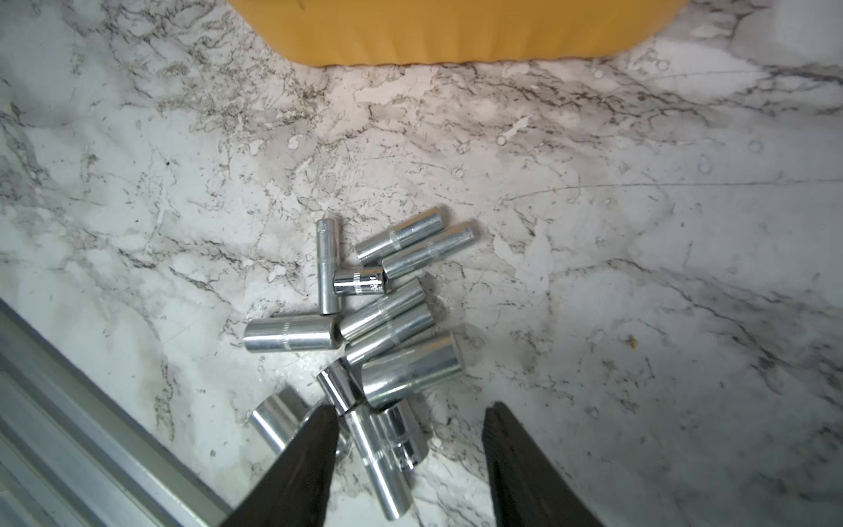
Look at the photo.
hmm, the silver socket at (300, 332)... left of my hand or right? Reply in plain English.

Left, I think.

In this image, how far are the gripper's fingertips from the shiny steel socket at (402, 235), in mm? A rough figure will do. Reply in plain English.

The shiny steel socket at (402, 235) is 83 mm away.

Approach-axis distance from fingertips to the silver socket at (300, 332), please. Measure in mm. A rough figure will do. Reply in plain English.

Still 53 mm.

